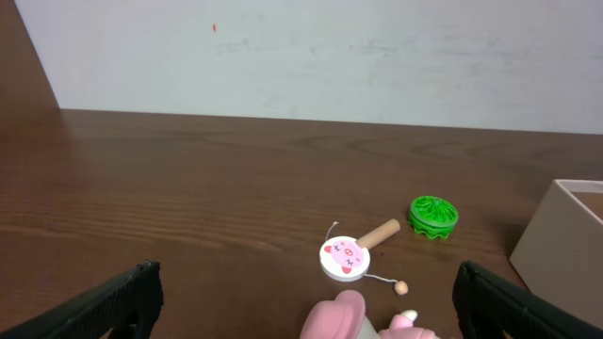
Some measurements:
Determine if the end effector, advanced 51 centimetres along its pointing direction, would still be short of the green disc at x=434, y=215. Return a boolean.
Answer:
False
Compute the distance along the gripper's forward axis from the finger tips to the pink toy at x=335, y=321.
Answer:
I'd say 66 millimetres.
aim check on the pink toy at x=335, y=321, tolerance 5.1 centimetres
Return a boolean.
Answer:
False
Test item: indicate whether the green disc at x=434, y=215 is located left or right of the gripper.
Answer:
Right.
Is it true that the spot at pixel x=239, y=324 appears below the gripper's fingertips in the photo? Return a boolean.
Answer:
True.
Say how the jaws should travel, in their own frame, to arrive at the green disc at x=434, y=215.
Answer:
The gripper should go 145 millimetres to the right, 122 millimetres down and 213 millimetres forward.
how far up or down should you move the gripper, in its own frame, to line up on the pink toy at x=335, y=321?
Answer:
The up/down offset of the pink toy at x=335, y=321 from the tool axis, in the gripper's own frame, is 106 millimetres down.
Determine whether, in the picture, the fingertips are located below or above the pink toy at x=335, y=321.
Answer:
The fingertips appear above the pink toy at x=335, y=321 in the picture.
